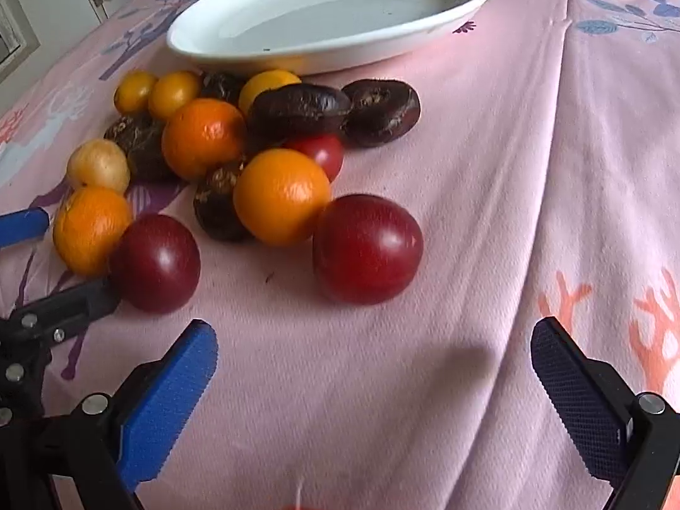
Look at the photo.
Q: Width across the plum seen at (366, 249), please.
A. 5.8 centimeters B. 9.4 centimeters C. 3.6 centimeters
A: C
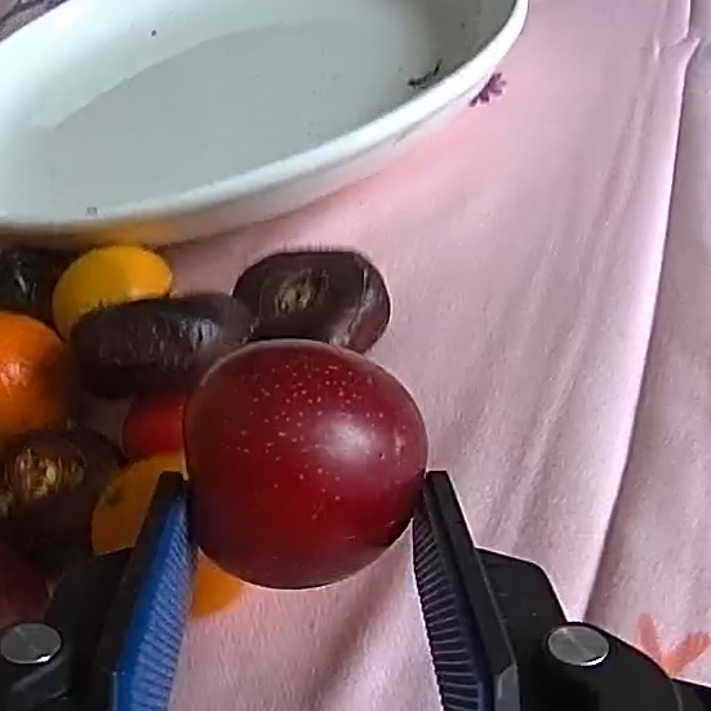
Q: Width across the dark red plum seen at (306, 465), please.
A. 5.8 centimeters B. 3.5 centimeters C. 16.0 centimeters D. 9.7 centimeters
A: B
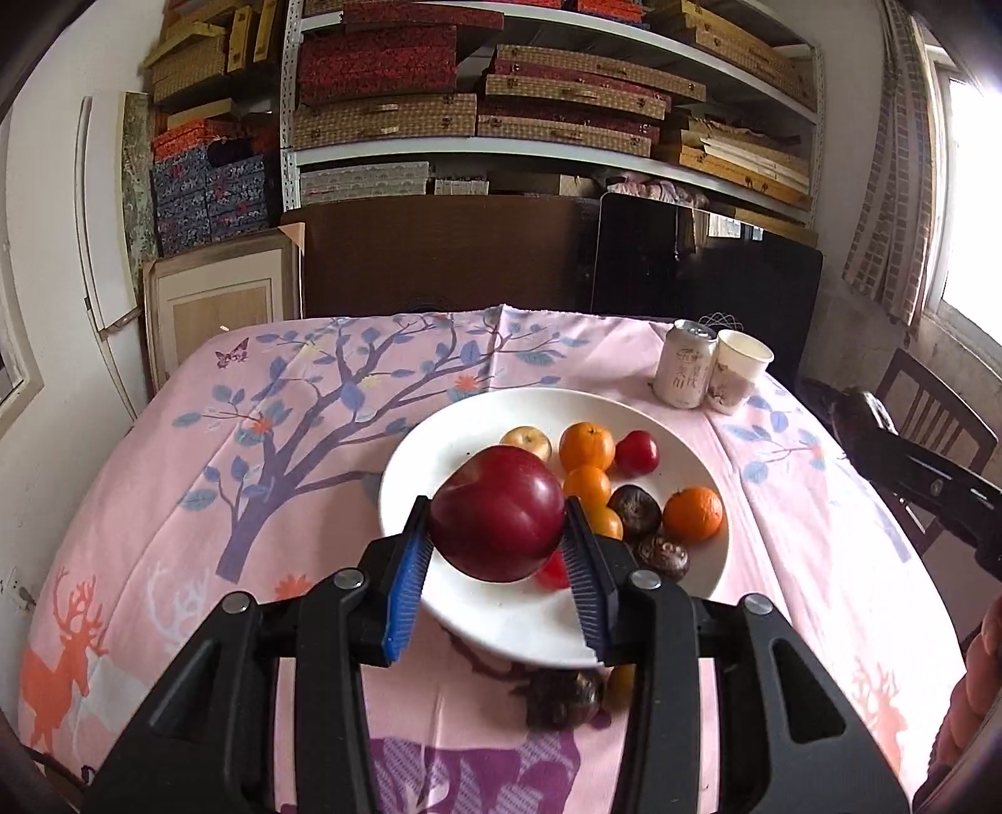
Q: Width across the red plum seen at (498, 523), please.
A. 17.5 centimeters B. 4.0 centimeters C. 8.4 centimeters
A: B
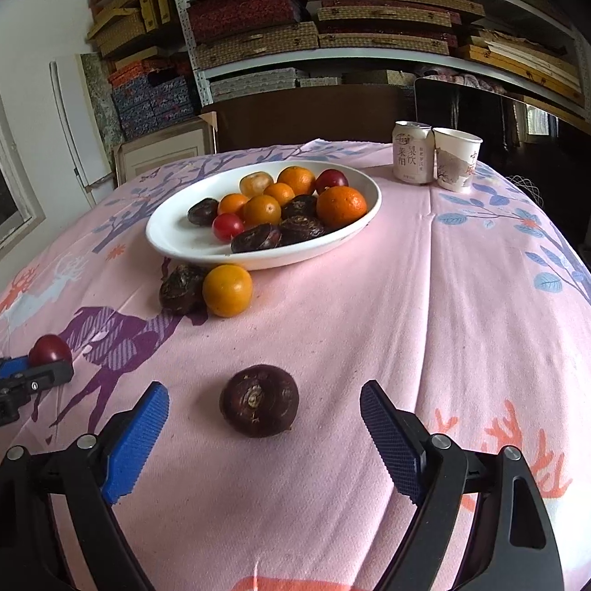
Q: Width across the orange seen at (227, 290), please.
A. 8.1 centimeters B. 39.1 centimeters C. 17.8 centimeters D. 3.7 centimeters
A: D
